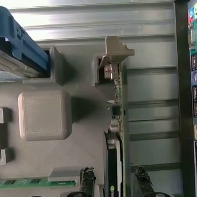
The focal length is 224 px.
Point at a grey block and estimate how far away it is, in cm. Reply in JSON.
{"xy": [45, 114], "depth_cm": 12.7}
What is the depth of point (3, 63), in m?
0.156
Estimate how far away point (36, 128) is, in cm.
12.7
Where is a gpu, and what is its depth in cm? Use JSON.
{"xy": [114, 159], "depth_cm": 19.4}
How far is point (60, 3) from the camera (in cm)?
26.9
